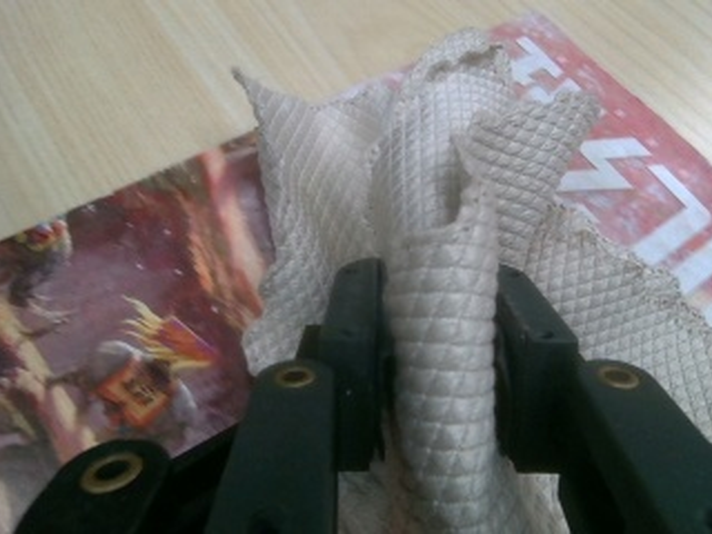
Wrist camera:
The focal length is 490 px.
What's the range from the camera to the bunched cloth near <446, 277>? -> About 73 mm
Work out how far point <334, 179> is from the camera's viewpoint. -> About 105 mm
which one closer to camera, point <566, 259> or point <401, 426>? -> Point <401, 426>
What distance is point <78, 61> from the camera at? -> About 150 mm
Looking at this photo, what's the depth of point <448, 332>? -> About 72 mm
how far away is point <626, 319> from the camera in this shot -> About 95 mm
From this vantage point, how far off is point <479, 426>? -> About 71 mm
